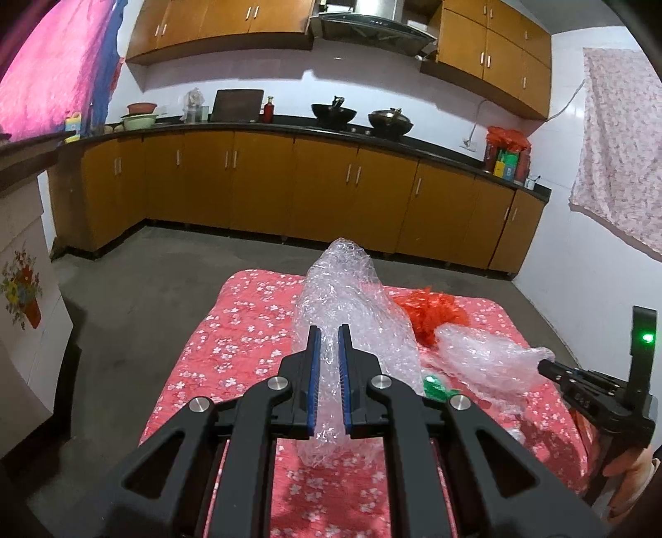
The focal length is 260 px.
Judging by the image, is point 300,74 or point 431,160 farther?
point 300,74

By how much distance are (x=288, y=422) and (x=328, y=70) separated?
213.8 cm

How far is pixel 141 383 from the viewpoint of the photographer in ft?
2.06

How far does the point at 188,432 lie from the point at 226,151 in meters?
1.62

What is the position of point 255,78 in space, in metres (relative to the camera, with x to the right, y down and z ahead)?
(-0.598, -1.501, 1.535)

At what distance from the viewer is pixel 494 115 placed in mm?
1600

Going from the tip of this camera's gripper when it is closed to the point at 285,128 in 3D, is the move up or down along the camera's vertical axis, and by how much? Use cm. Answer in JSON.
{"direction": "up", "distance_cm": 84.2}

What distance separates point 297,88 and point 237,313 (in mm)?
1924

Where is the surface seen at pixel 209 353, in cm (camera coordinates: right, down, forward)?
(-14.3, 9.9, 26.5)

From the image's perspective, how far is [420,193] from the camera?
1.48 metres

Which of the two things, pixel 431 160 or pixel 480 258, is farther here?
pixel 480 258

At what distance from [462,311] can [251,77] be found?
7.029 feet

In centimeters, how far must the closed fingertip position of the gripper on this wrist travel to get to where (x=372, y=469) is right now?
15.9

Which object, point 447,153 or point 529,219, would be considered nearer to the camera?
point 529,219

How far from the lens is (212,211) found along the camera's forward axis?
1531 mm

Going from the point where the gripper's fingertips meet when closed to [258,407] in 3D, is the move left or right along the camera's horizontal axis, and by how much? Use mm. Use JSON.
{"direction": "left", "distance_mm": 20}

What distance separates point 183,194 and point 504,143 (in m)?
2.48

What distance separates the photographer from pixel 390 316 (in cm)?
14.7

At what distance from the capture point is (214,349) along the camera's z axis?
273 mm

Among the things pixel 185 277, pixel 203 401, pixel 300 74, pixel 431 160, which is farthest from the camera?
pixel 300 74

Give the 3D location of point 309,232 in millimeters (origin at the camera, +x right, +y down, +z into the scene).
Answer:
(-138, -234, 1618)

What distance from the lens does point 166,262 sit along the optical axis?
1.25 meters

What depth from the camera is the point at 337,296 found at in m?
0.15

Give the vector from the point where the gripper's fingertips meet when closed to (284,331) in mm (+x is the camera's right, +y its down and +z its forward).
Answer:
(-60, 47, 192)

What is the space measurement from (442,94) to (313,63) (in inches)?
41.62

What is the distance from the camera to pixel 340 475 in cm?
16.9

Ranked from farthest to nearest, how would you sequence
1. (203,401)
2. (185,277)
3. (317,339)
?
1. (185,277)
2. (317,339)
3. (203,401)
